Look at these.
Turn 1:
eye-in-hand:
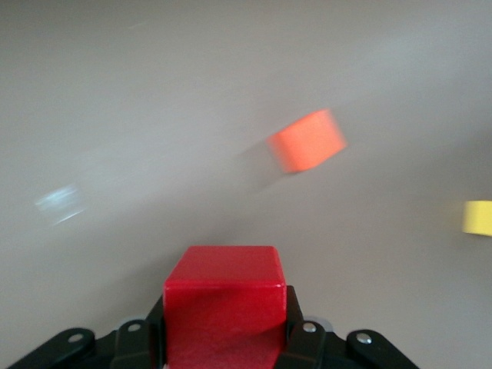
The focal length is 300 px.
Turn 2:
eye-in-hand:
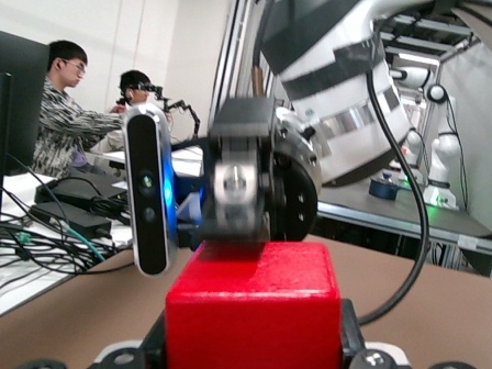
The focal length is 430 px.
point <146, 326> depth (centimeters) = 68.4
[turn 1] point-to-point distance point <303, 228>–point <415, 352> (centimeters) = 25.8
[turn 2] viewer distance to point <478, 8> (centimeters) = 38.9
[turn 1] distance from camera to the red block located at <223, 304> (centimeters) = 11.8
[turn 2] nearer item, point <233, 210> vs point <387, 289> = point <233, 210>
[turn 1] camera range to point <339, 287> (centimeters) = 38.8
